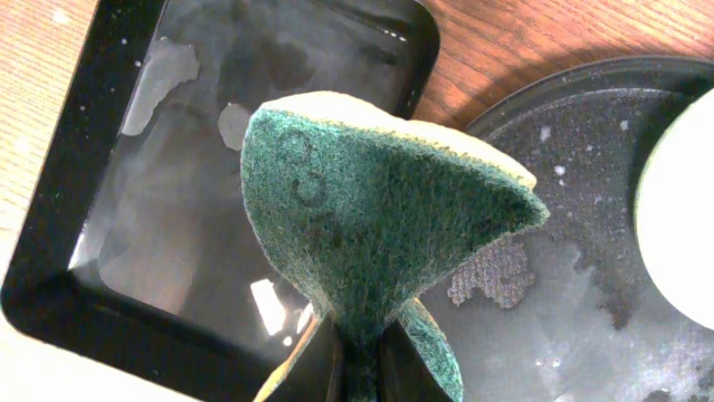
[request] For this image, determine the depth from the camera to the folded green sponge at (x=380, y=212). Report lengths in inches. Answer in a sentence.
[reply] The folded green sponge at (x=380, y=212) lies at roughly 2.9 inches from the camera.
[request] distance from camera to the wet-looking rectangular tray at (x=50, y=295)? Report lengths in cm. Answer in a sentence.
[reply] The distance between the lens and the wet-looking rectangular tray at (x=50, y=295) is 24.0 centimeters.
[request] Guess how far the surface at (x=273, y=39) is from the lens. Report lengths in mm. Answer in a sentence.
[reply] The distance from the camera to the surface at (x=273, y=39) is 243 millimeters.
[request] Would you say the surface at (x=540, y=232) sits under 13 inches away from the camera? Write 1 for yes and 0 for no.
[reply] 1
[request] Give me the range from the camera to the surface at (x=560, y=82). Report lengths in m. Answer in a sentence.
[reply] In this image, the depth of the surface at (x=560, y=82) is roughly 0.233 meters.
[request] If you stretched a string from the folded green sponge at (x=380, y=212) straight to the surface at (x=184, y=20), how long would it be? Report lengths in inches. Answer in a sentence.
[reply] The vector from the folded green sponge at (x=380, y=212) to the surface at (x=184, y=20) has a length of 9.4 inches.
